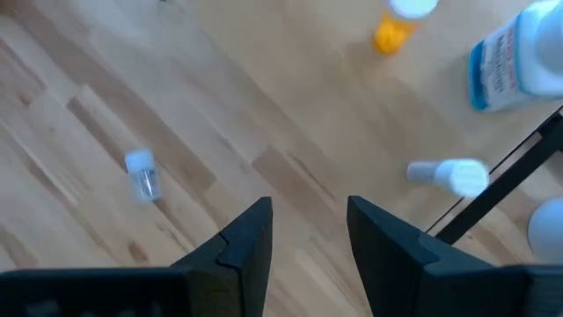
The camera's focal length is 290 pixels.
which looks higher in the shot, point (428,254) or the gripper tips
The gripper tips.
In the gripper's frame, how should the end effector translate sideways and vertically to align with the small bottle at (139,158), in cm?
20.1 left, 7.2 down
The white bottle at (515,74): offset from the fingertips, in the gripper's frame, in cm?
11.5 right, 4.5 up, 6.7 forward
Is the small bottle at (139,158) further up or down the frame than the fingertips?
Up.
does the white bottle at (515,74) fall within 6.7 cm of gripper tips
No.
